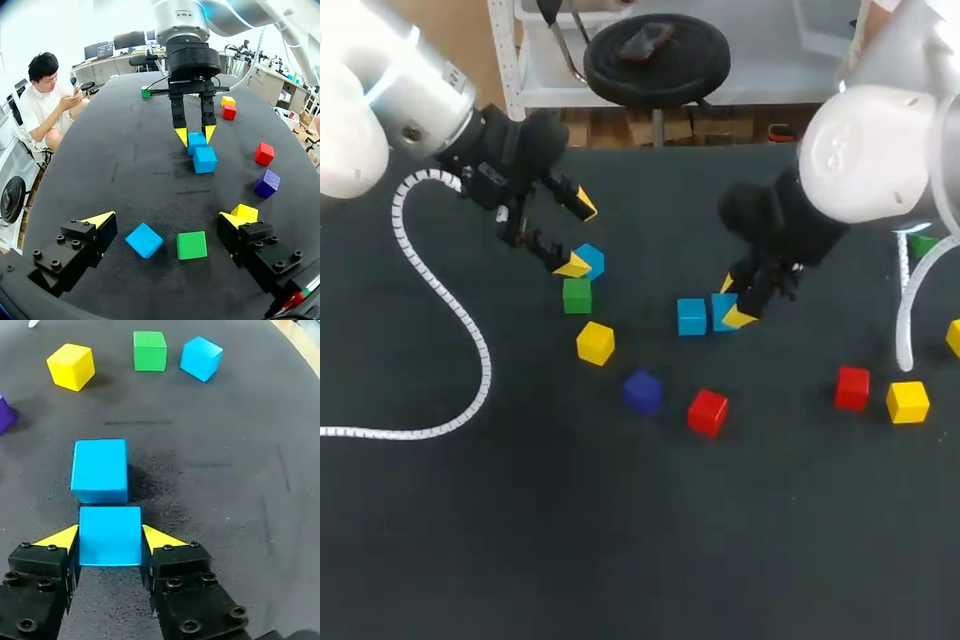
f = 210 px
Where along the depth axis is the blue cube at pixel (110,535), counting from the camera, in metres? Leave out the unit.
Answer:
0.093
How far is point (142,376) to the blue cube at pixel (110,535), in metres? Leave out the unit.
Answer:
0.148
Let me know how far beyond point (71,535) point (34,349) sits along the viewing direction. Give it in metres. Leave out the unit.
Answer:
0.092
